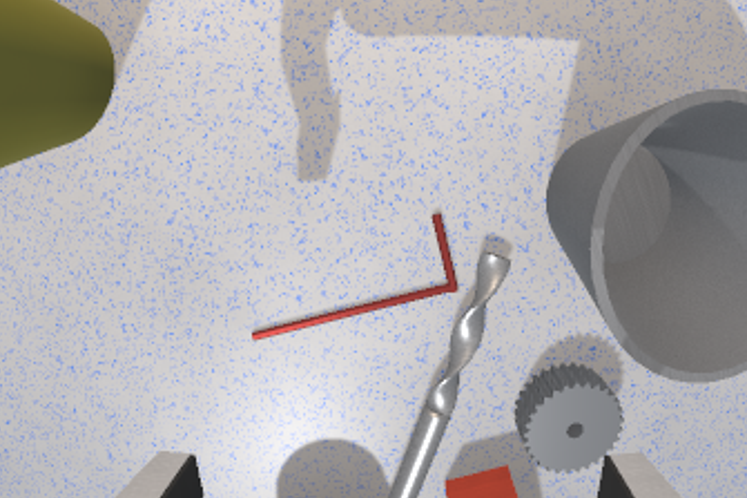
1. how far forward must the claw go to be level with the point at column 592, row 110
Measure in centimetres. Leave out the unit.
9.4
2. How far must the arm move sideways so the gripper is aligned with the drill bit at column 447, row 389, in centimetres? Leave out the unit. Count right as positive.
1.6
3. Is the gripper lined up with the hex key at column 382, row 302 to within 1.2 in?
yes
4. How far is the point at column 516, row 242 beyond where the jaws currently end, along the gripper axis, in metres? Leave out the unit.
0.096
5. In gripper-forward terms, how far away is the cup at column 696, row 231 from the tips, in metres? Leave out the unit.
0.075
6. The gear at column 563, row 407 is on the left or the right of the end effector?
right
